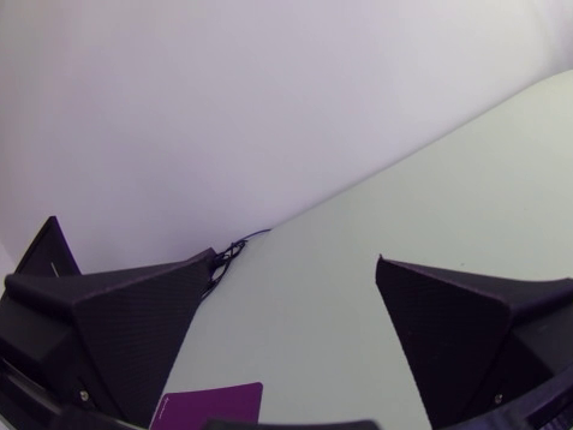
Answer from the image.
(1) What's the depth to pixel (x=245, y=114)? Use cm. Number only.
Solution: 73.8
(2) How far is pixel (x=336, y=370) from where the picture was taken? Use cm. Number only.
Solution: 31.4
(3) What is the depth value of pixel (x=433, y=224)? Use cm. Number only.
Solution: 44.0
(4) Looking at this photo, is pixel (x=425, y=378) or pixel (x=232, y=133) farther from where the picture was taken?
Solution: pixel (x=232, y=133)
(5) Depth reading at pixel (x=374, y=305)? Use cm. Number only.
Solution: 37.8
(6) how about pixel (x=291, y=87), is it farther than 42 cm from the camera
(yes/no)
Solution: Yes.
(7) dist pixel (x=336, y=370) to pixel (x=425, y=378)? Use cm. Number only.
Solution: 29.0
